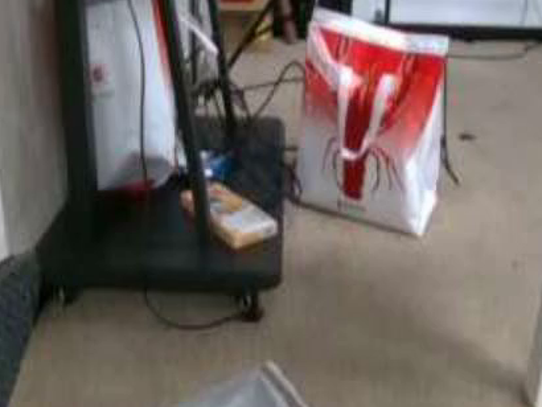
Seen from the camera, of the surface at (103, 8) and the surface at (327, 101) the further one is the surface at (327, 101).
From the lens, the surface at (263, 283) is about 103 cm away.
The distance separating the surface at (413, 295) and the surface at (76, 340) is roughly 58 cm.
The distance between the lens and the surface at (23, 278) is 11 cm.
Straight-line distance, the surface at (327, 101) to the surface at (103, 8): 47 cm.
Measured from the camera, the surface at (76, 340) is 99 cm away.
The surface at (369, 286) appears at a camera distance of 116 cm.
